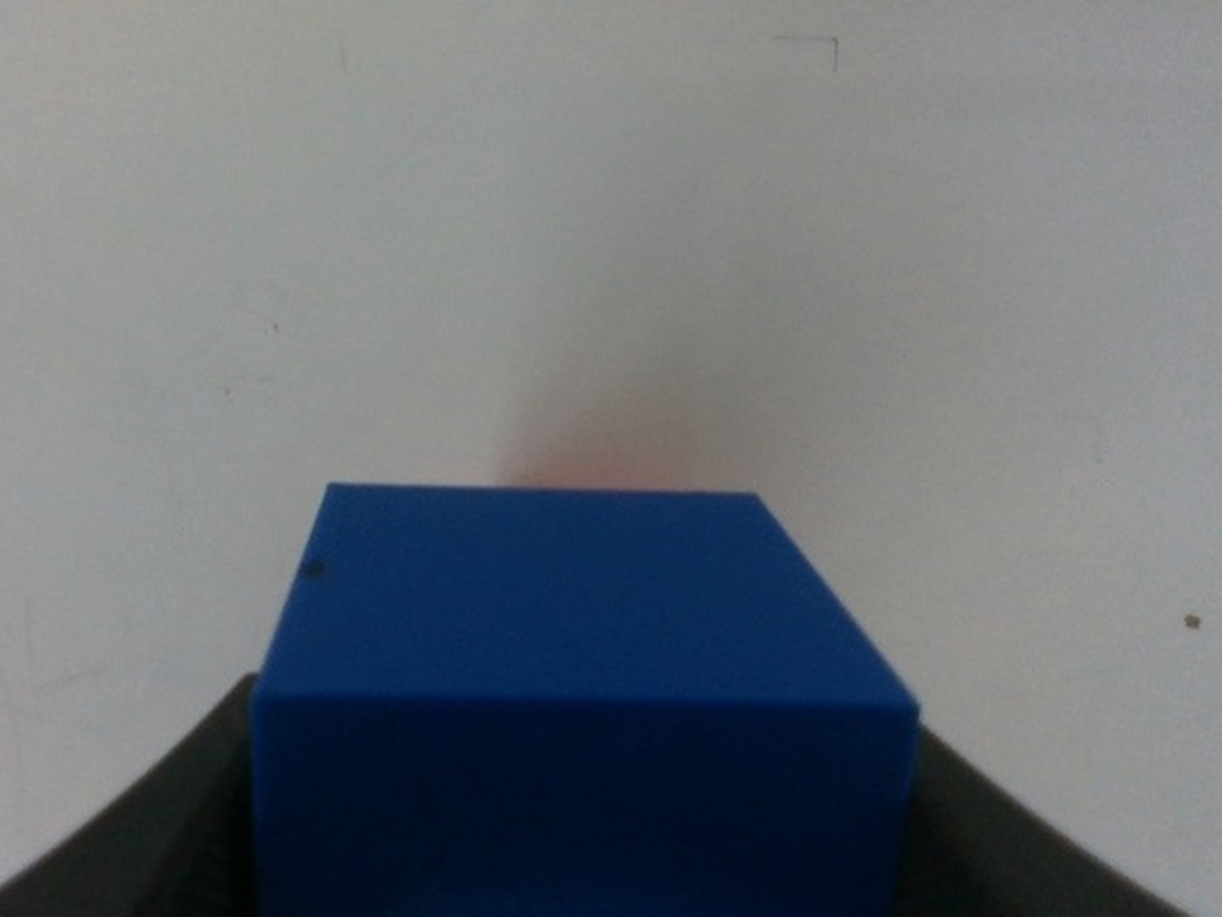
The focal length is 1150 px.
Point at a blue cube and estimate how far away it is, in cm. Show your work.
Position in the image: (579, 676)
Edge pixels: (253, 700), (912, 700)
Size in the image = 912 − 253 = 659 px
True size ≈ 5.6 cm
Distance from the camera = focal length × true size / size in the image = 1150 × 5.6 / 659 = 9.8 cm
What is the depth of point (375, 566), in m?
0.135
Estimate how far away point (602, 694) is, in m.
0.098
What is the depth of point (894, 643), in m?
0.266
